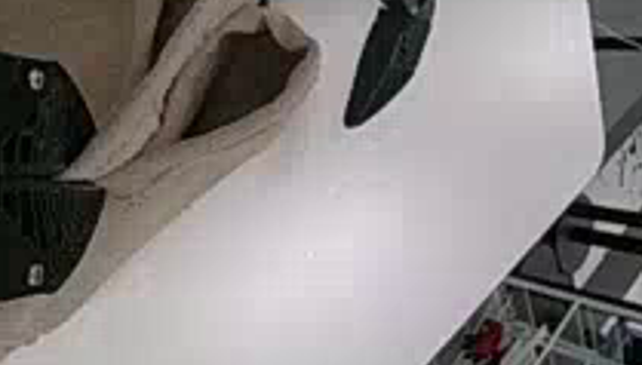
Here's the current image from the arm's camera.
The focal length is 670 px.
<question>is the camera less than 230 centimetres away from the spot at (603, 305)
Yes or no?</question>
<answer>Yes.</answer>
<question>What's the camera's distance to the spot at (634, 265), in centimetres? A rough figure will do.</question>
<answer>312 centimetres.</answer>
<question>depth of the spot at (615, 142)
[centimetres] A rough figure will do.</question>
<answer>279 centimetres.</answer>
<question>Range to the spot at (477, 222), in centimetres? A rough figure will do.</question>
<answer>65 centimetres.</answer>
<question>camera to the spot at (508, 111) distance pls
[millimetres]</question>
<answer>664 millimetres.</answer>
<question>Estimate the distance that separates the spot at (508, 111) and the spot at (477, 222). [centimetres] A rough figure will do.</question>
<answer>12 centimetres.</answer>
